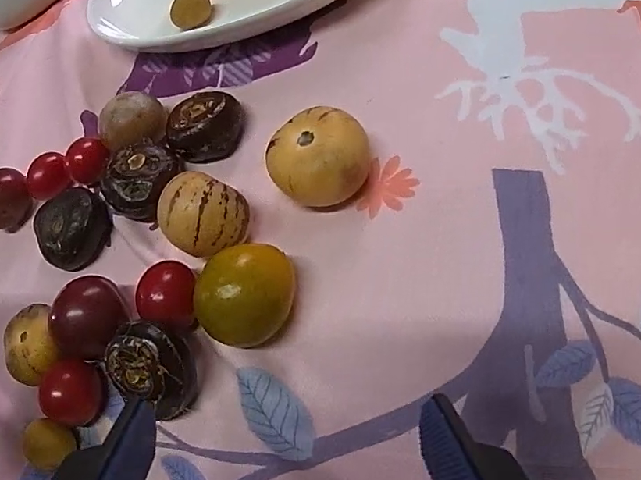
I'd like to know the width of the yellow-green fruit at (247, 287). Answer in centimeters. Around 3.9 cm across.
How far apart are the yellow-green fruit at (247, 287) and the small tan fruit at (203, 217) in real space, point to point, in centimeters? About 3.8 cm apart.
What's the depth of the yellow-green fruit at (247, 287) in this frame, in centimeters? It's about 17.8 cm away.
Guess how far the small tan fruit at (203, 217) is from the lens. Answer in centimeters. Close to 19.4 cm.
